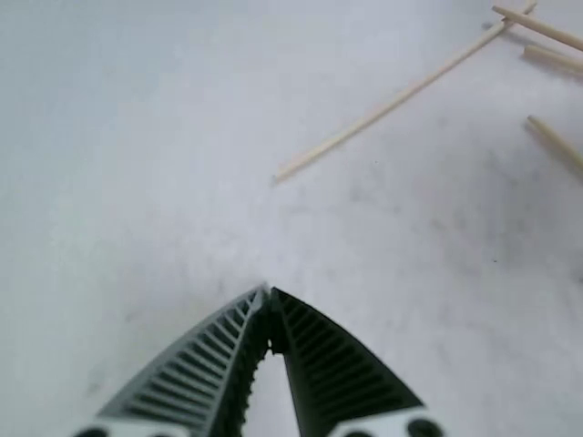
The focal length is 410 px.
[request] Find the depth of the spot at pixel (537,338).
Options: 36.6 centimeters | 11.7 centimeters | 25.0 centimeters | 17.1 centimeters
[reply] 17.1 centimeters
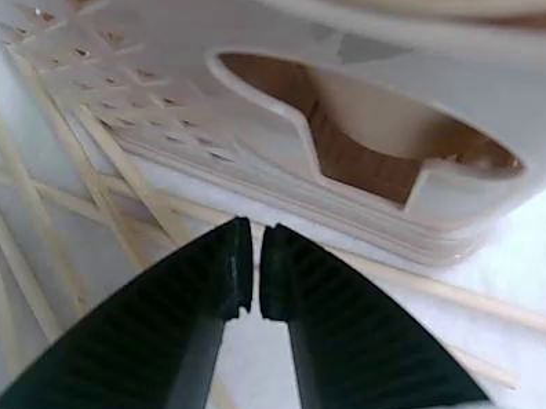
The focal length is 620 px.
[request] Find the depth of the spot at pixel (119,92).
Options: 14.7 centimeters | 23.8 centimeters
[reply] 14.7 centimeters
